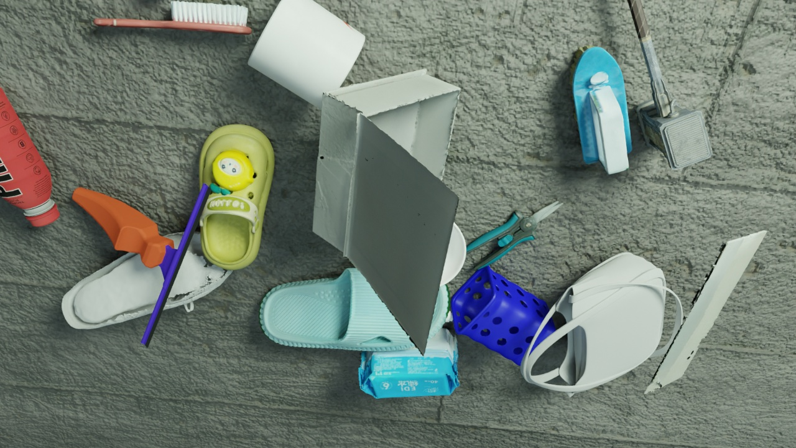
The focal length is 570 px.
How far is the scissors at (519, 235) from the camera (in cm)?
76.5
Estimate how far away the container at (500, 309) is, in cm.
79.8
